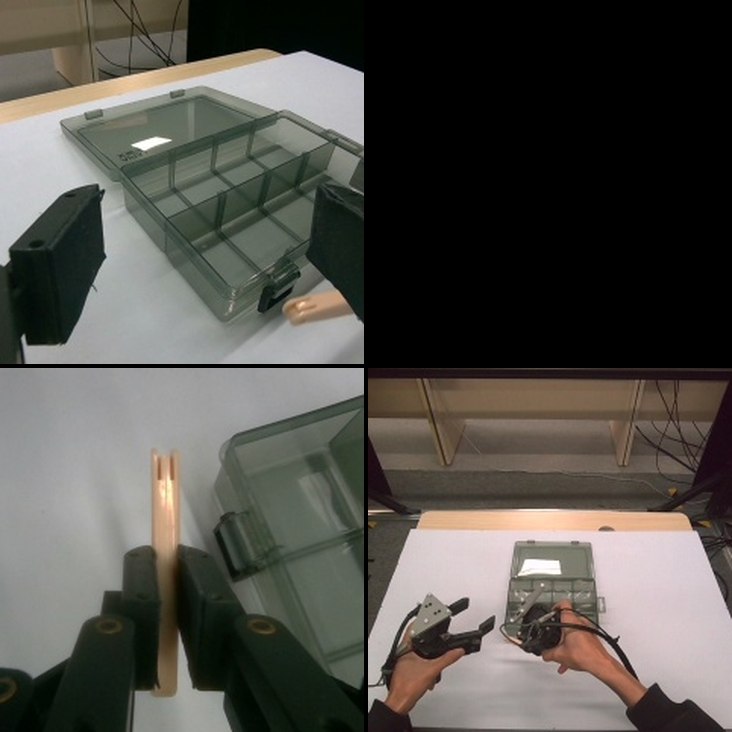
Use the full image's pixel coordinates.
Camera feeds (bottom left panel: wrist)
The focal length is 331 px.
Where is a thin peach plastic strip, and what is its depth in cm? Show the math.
Position in the image: (164, 520)
Edge pixels: (164, 454), (168, 696)
Size in pixels = √((168 - 164)² + (696 - 454)²) = 242 px
Physical size ≈ 6.8 cm
Depth = focal length × physical size / size in pixels = 331 × 6.8 / 242 = 9.3 cm
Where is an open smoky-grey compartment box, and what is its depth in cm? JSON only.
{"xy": [360, 520], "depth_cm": 16.0}
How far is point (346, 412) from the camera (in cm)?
13.5
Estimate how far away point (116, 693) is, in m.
0.051
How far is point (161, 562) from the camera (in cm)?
9.3
